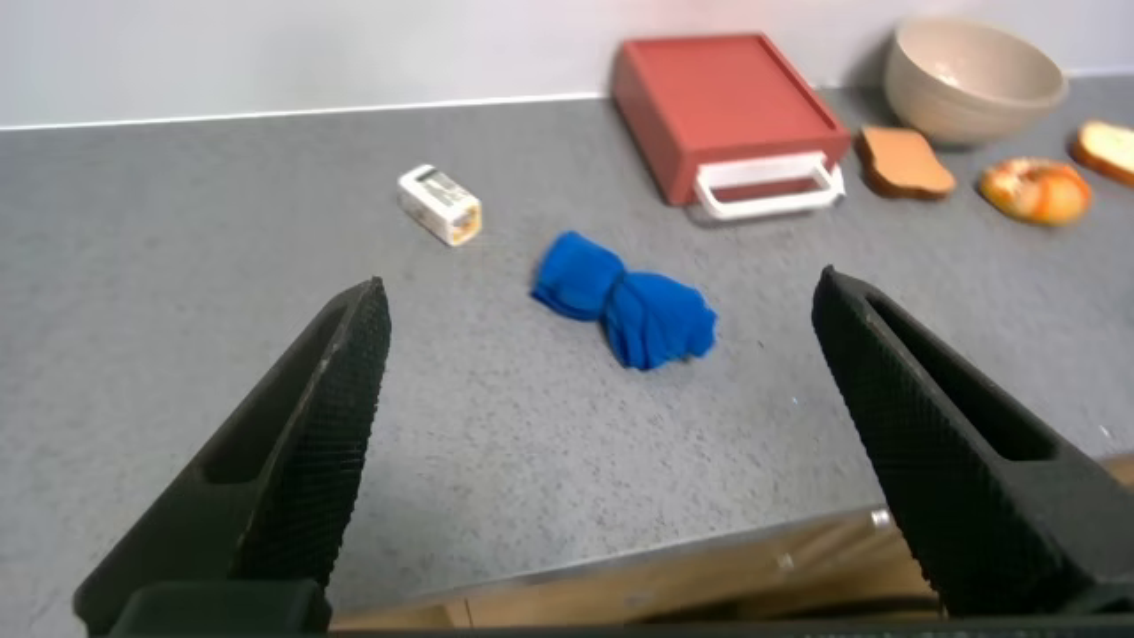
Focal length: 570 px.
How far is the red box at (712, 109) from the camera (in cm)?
66.1
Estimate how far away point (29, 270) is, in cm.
52.2
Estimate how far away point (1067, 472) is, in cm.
7.1
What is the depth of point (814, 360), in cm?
52.8
